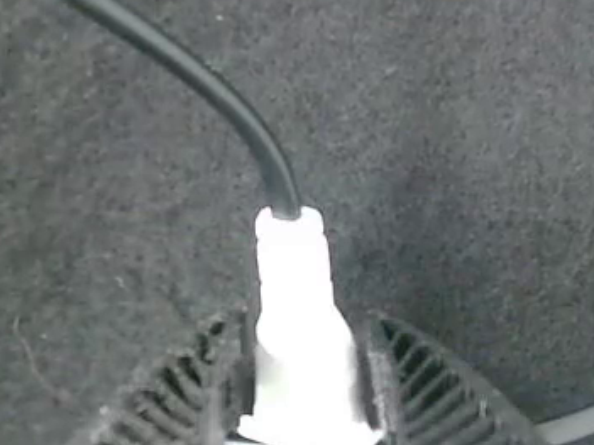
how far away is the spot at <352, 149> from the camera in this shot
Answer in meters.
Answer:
Approximately 0.141 m.
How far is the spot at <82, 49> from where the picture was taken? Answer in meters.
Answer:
Approximately 0.148 m.
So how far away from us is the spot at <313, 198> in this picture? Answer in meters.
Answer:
Approximately 0.142 m.
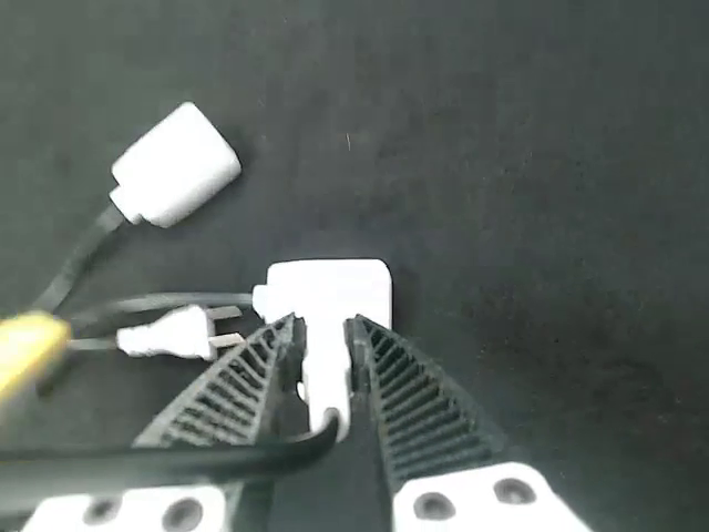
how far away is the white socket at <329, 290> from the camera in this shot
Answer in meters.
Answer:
Approximately 0.191 m.
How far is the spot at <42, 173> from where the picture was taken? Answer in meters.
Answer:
Approximately 0.255 m.
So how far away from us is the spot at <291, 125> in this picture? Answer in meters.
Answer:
Approximately 0.239 m.
